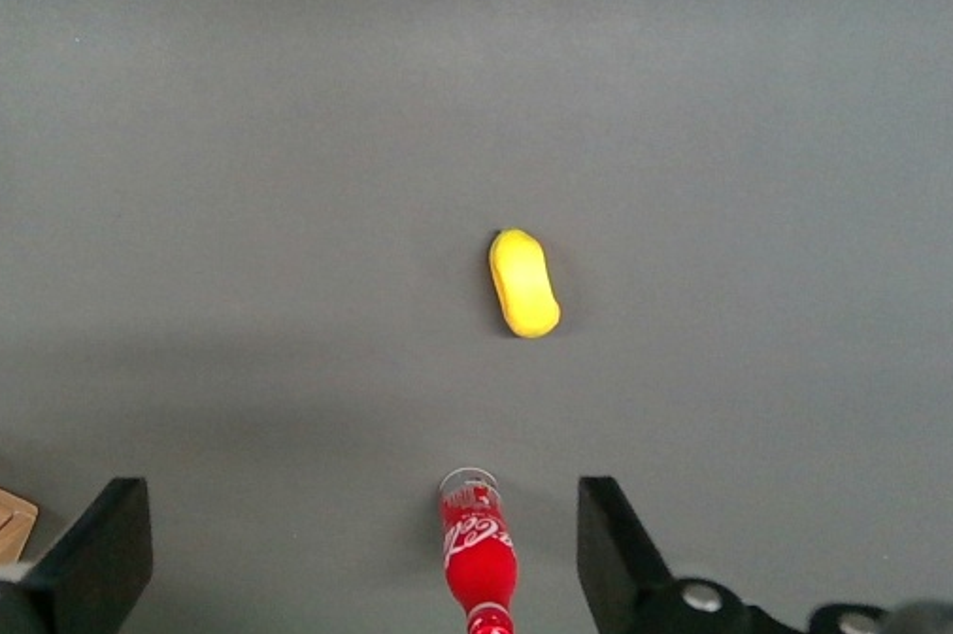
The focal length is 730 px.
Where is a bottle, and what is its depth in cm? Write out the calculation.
Position in the image: (478, 551)
Endpoints: (444, 568), (515, 563)
Span in pixels = √((515 − 444)² + (568 − 563)²) = 71 px
True span ≈ 5.0 cm
Depth = focal length × true span ÷ span in pixels = 730 × 5.0 ÷ 71 = 51.4 cm
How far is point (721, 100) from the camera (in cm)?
57.5
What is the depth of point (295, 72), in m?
0.57
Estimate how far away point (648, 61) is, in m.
0.57
